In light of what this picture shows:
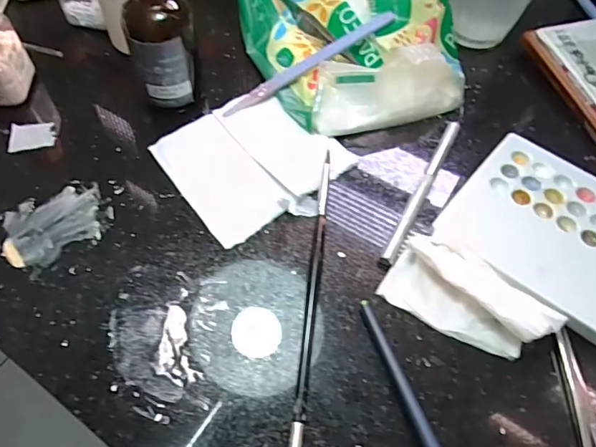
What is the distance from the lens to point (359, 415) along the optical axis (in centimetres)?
22.4

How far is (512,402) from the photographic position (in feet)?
0.759

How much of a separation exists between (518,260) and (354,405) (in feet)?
0.393

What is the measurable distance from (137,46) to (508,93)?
257mm

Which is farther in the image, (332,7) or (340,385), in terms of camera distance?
(332,7)

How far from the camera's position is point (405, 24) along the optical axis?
33.9 centimetres

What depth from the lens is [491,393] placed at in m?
0.233

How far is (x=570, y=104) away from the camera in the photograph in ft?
1.089

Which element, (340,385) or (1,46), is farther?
(1,46)

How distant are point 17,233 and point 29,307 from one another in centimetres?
5.0

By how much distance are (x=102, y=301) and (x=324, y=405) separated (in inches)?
5.02

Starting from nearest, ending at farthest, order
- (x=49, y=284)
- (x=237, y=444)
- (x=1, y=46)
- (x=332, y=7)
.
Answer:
1. (x=237, y=444)
2. (x=49, y=284)
3. (x=1, y=46)
4. (x=332, y=7)

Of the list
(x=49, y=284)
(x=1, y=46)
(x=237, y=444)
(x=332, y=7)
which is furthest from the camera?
(x=332, y=7)

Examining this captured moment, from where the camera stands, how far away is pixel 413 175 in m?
0.298

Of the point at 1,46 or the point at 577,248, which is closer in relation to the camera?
the point at 577,248

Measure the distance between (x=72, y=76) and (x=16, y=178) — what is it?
0.101 m

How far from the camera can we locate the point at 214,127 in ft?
1.027

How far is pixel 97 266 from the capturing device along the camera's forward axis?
257mm

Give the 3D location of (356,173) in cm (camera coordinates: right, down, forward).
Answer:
(3.7, -3.1, 29.9)

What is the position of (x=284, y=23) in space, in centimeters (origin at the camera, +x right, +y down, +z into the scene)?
(-1.1, -15.5, 36.4)

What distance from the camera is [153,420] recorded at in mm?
217

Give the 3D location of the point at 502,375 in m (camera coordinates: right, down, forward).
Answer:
(0.101, 0.075, 0.238)

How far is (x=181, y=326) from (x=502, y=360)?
0.536ft
